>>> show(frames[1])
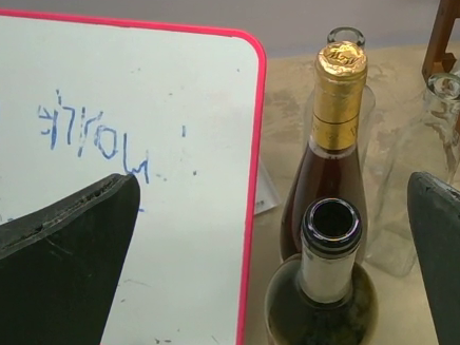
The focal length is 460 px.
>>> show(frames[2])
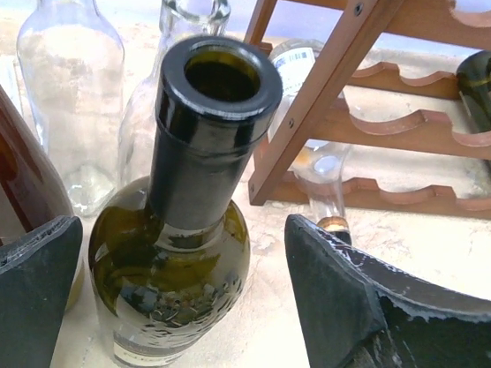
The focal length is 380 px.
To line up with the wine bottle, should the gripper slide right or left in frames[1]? Right
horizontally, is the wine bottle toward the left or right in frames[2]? Left
